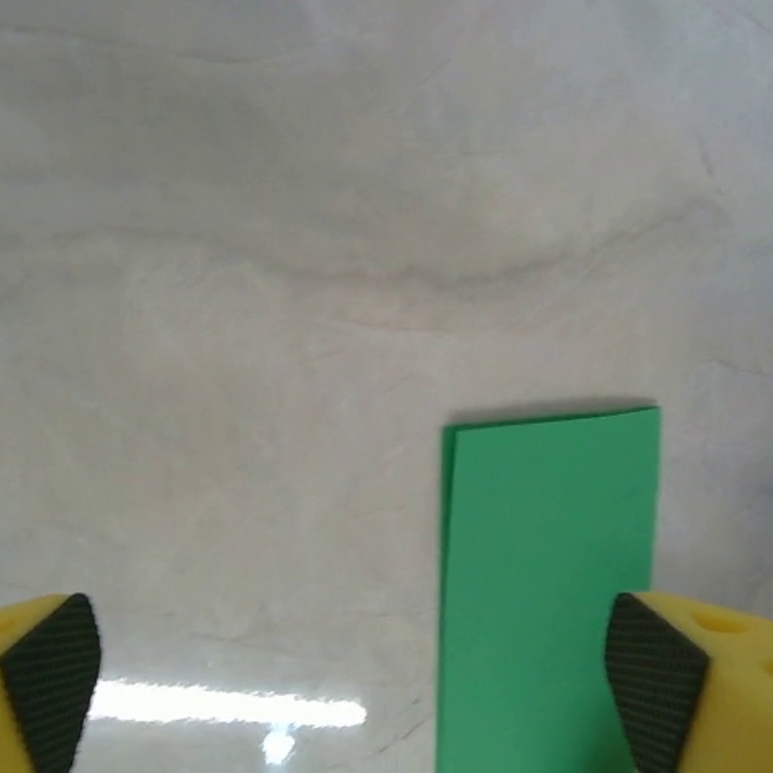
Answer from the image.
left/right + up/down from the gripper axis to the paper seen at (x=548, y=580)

7.3 cm to the right, 9.0 cm down

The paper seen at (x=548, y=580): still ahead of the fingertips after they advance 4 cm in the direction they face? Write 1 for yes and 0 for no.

1

